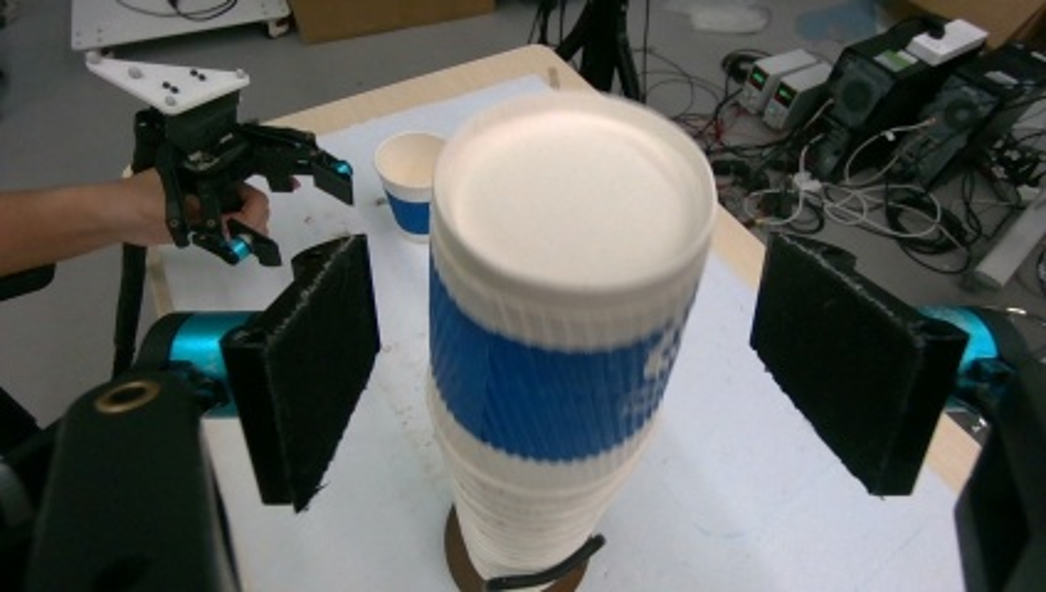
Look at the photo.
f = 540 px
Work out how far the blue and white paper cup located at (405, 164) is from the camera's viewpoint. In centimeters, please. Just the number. 50.4
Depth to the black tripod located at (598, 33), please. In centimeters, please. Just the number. 142.9
